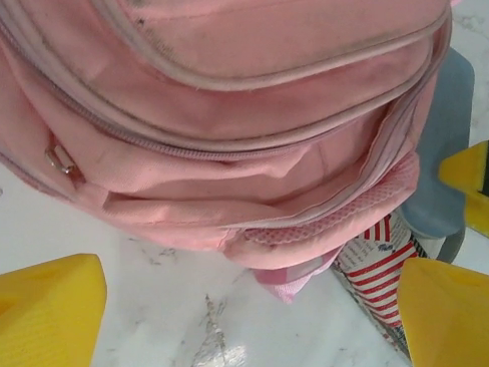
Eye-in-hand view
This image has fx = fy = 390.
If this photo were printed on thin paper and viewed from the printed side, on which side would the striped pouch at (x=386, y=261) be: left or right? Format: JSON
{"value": "right"}
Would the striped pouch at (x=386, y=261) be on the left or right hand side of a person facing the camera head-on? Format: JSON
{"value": "left"}
